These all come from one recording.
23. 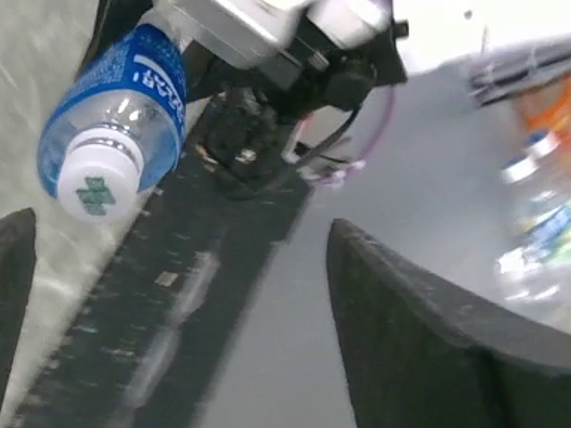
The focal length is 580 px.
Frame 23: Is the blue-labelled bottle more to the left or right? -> left
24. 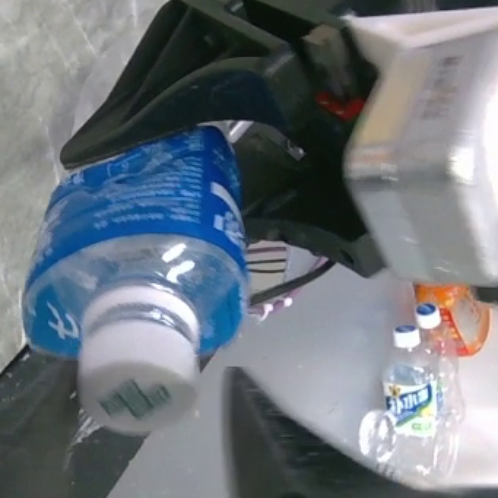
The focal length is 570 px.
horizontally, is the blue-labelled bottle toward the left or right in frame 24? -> left
